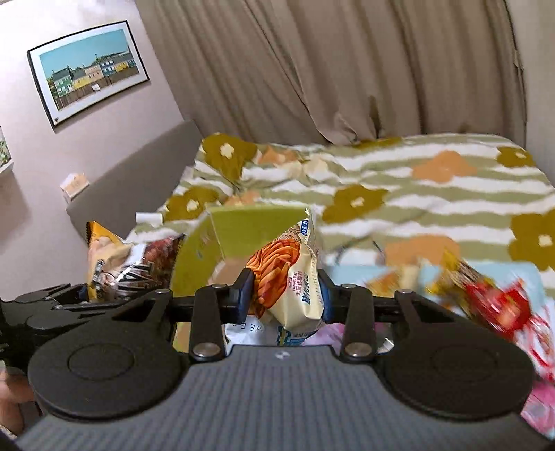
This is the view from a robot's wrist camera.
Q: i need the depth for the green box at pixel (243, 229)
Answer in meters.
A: 0.529 meters
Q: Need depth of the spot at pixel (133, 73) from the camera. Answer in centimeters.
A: 125.4 centimeters
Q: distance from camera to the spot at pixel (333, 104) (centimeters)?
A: 127.2 centimeters
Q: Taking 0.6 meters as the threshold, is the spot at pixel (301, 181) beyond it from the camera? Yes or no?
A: Yes
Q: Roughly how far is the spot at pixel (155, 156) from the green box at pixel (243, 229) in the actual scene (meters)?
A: 1.135 meters
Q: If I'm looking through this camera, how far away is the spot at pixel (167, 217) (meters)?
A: 1.135 meters
